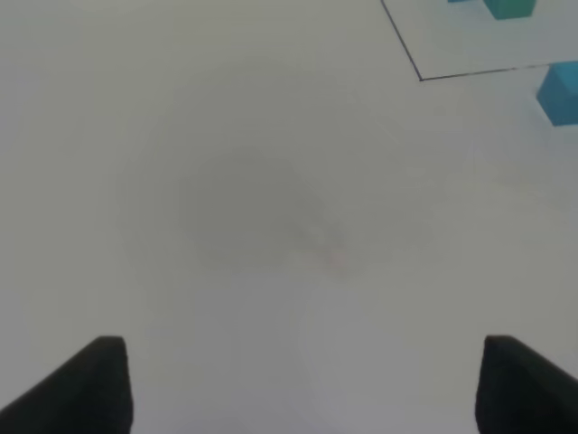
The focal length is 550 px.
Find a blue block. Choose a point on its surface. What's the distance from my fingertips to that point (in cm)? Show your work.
Where the fingertips would meet: pixel (309, 354), depth ≈ 12.4 cm
Blue block: pixel (558, 90), depth ≈ 48.8 cm
Ahead = object depth − fingertip depth = 48.8 − 12.4 = 36.4 cm
Right of the fingertips ≈ 23.0 cm
Down from the fingertips ≈ -14.4 cm
Total distance = √(ahead² + right² + down²) = √(36.4² + 23.0² + (-14.4)²) = 45.4 cm
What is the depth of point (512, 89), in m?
0.53
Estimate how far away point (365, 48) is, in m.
0.55
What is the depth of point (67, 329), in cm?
36.4
